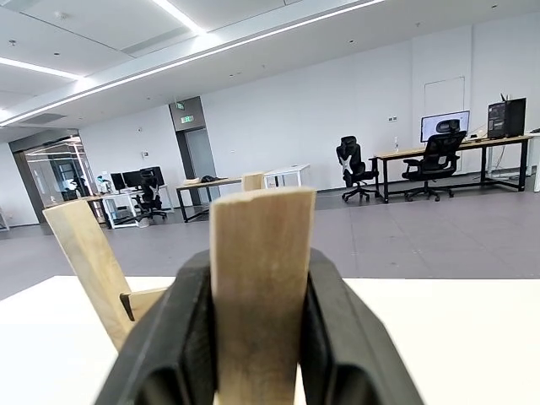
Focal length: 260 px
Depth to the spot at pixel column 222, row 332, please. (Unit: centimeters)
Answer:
About 6.8 centimeters.
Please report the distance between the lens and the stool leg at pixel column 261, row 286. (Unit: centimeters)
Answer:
The camera is 6.5 centimeters from the stool leg at pixel column 261, row 286.
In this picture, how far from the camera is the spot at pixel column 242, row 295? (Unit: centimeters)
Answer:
Roughly 6.5 centimeters from the viewpoint.
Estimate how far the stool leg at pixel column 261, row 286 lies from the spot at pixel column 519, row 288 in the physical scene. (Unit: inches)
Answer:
Approximately 17.4 inches.
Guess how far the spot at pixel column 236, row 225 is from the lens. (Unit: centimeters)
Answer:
Looks like 6.1 centimeters.
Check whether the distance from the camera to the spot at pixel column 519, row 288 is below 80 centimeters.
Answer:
yes
